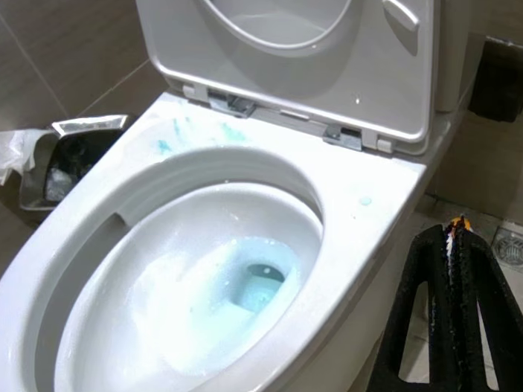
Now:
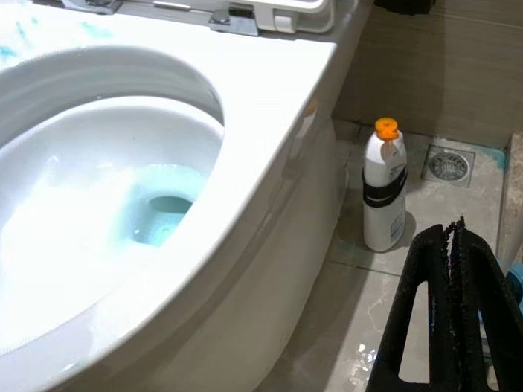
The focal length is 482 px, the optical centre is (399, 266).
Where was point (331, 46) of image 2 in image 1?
[422, 168]
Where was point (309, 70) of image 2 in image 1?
[400, 188]
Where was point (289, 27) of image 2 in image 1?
[389, 148]
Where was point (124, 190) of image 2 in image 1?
[229, 256]
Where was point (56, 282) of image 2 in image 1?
[166, 332]
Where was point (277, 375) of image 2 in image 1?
out of view
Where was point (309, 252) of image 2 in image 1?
[373, 321]
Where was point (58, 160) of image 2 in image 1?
[183, 228]
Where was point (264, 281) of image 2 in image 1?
[332, 349]
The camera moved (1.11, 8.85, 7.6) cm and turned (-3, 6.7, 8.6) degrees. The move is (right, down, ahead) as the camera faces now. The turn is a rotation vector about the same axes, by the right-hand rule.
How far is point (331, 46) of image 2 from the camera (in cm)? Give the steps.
In image 1: (422, 168)
Lens distortion: small
Corrected for the turn = (422, 168) rotated by (3, -6.7, -8.6) degrees = (349, 143)
Shift in y = 143 - 46 = 97 px
Pixels from centre = 143 - 266 = -123 px
Depth = (focal length · move down - pixels from centre · move ahead) / shift = (482 · 8.85 - (-123) · 7.6) / 97 = (4265.7 - (-934.8)) / 97 = 5200.5 / 97 = 53.6 cm
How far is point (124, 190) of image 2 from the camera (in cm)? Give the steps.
In image 1: (229, 256)
Lens distortion: small
Corrected for the turn = (229, 256) rotated by (3, -6.7, -8.6) degrees = (161, 261)
Shift in y = 261 - 190 = 71 px
Pixels from centre = 261 - 266 = -5 px
Depth = (focal length · move down - pixels from centre · move ahead) / shift = (482 · 8.85 - (-5) · 7.6) / 71 = (4265.7 - (-38)) / 71 = 4303.7 / 71 = 60.6 cm
